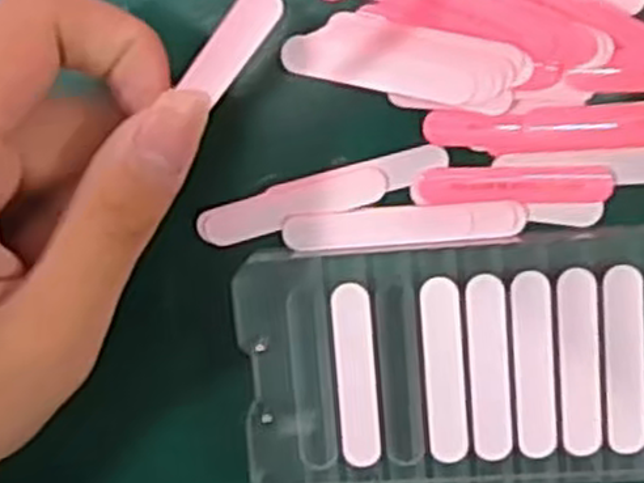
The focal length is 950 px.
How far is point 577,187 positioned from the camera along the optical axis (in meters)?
0.26

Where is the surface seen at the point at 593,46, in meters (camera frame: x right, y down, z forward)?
(0.069, -0.050, 0.243)

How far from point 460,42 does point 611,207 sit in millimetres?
61

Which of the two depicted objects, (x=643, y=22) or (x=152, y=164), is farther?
(x=643, y=22)

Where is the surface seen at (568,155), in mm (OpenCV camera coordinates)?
(66, -23, 254)

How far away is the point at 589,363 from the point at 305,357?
7.6cm

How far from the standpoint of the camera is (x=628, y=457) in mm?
257

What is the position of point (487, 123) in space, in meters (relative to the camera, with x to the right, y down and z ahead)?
(0.044, -0.031, 0.251)

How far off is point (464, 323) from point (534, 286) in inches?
0.83

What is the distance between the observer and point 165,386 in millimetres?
281

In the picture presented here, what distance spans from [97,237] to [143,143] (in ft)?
0.08

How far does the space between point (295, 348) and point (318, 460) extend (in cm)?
3.2

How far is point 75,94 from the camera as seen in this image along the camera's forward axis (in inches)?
8.83

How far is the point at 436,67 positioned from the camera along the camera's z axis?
247 millimetres

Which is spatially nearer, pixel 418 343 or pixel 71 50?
pixel 71 50

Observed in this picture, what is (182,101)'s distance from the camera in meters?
0.21

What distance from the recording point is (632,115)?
0.824 feet

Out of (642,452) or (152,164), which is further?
(642,452)

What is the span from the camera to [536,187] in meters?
0.26

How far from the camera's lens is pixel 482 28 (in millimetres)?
244

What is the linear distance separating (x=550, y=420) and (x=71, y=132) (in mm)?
146
